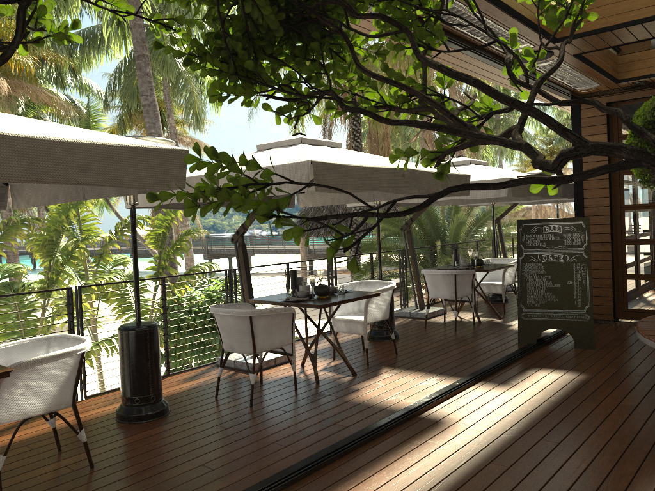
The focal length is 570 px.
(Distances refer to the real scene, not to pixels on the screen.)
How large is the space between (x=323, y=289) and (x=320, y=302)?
0.32m

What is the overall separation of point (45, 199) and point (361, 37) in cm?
373

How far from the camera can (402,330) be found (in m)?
7.41

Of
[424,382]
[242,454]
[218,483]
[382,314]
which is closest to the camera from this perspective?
[218,483]

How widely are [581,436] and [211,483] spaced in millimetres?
2330

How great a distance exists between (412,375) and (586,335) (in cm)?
212

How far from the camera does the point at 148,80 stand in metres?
12.5

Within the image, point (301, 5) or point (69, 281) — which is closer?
point (301, 5)

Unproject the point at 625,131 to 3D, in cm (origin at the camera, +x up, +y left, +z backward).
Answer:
(133, -383, -728)

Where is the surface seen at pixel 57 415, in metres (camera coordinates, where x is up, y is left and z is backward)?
(-1.06, 1.59, -3.34)

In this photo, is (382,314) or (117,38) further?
(117,38)

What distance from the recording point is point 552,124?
2.12ft

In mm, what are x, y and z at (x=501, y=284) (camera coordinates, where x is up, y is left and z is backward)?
(-729, -2555, -8345)

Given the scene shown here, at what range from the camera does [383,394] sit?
471 centimetres

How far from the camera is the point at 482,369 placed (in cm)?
523

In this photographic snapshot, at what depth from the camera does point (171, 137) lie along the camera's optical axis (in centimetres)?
2466

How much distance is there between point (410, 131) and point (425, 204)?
4808 centimetres

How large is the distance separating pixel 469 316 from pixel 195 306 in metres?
5.74

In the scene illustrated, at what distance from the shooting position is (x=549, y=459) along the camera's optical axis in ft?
10.9

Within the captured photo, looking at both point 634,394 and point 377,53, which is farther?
point 634,394

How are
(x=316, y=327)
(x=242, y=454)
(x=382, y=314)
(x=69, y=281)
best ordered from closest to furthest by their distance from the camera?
(x=242, y=454), (x=316, y=327), (x=382, y=314), (x=69, y=281)

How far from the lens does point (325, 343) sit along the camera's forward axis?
6824 mm

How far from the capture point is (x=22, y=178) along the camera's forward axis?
239 cm
